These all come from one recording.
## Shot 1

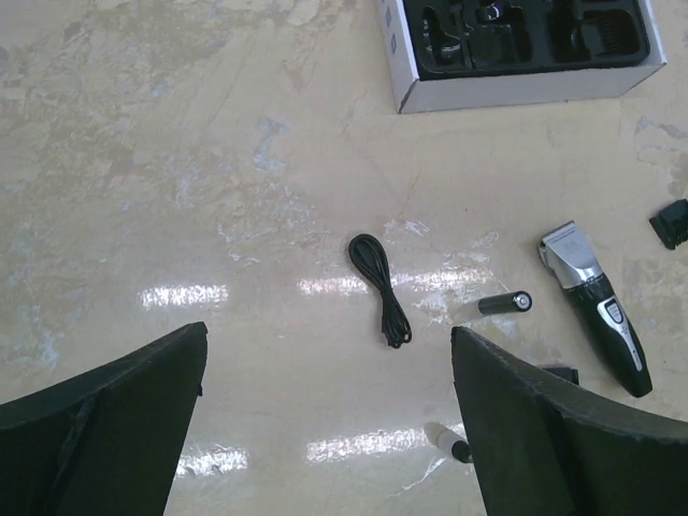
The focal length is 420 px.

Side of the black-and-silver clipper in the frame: right.
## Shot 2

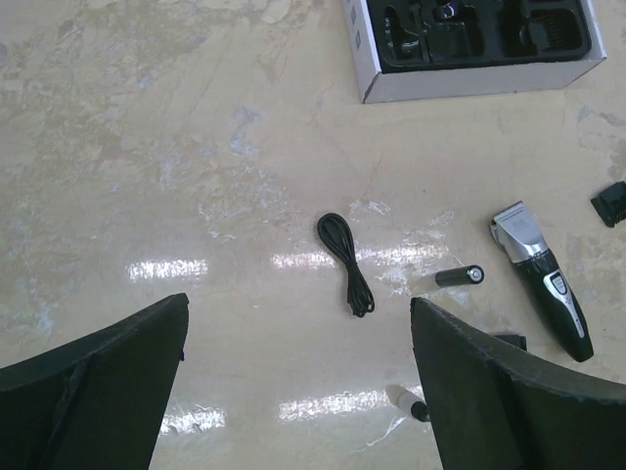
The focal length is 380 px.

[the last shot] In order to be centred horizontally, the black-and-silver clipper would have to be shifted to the left.
